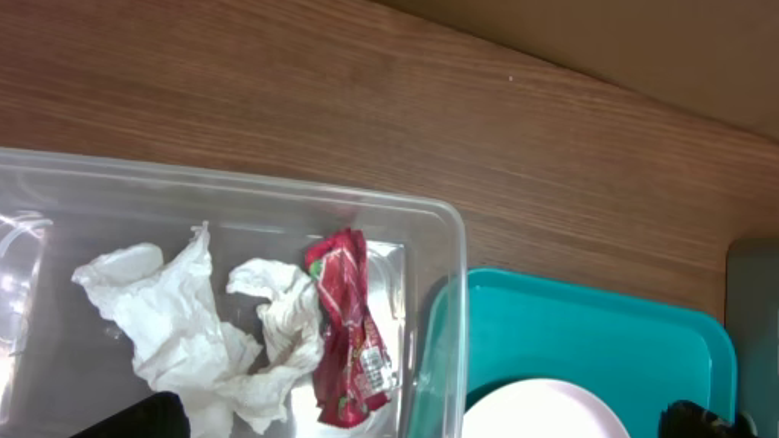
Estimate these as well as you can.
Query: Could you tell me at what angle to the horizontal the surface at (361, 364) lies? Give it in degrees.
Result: 29 deg
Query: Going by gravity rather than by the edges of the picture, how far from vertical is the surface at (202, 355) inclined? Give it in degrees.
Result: 82 deg
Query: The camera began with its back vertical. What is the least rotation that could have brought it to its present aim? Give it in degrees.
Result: 74 deg
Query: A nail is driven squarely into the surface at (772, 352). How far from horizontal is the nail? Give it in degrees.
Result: 2 deg
